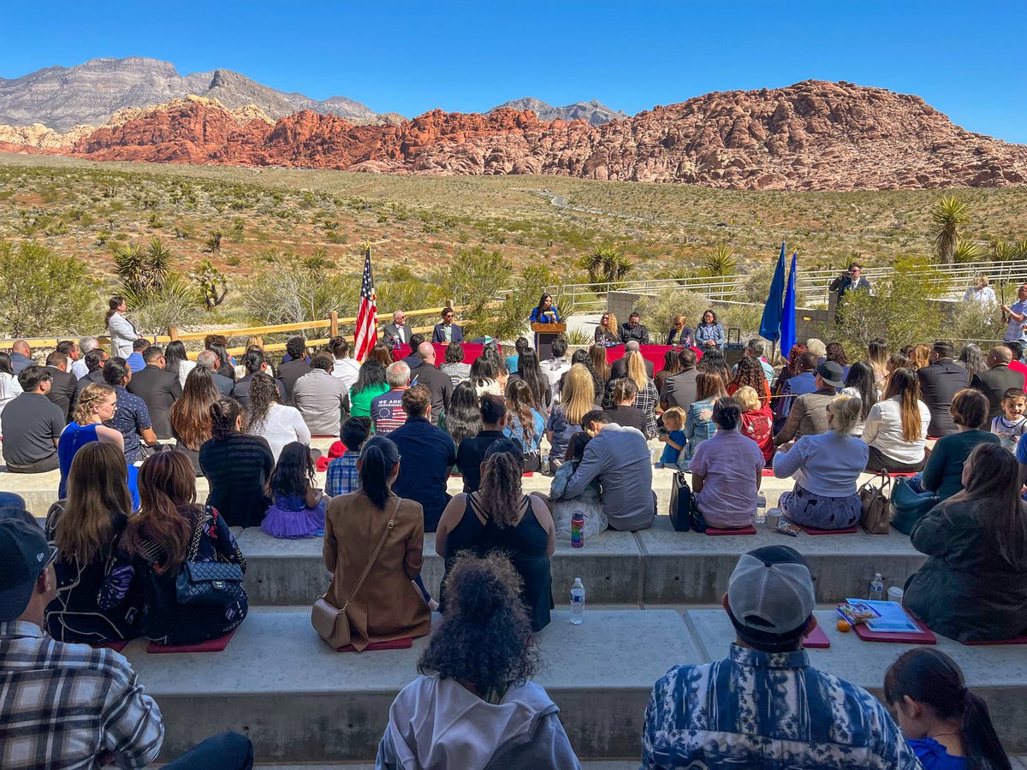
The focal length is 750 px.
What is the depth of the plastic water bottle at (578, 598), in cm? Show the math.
Edges: (577, 577), (577, 624)
Real size ≈ 27.3 cm
Size in pixels = 624 − 577 = 47 px
Depth = focal length × real size ÷ size in pixels = 750 × 27.3 ÷ 47 = 435.6 cm
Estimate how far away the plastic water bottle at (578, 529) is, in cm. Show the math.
Edges: (577, 511), (577, 547)
Real size ≈ 25.4 cm
Size in pixels = 547 − 511 = 36 px
Depth = focal length × real size ÷ size in pixels = 750 × 25.4 ÷ 36 = 529.2 cm
